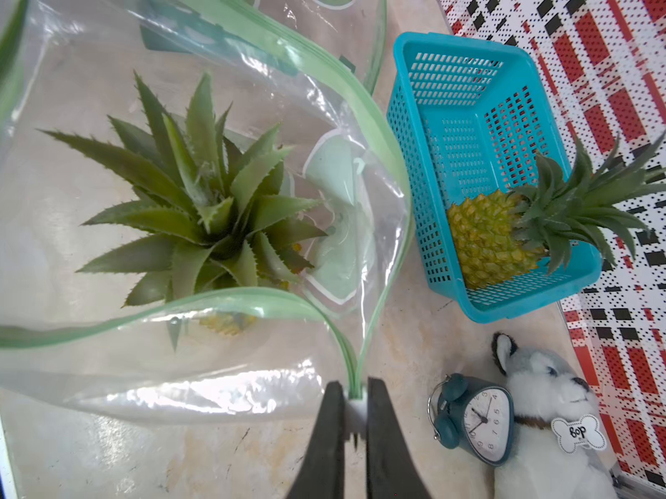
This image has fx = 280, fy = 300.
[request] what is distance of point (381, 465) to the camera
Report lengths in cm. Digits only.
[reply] 6.1
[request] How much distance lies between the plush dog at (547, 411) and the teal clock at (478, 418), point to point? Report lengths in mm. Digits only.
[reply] 87
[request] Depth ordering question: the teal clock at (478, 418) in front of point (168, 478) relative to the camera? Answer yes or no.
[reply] No.
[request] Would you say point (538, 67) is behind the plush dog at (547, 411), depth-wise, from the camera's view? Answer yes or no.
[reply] Yes.
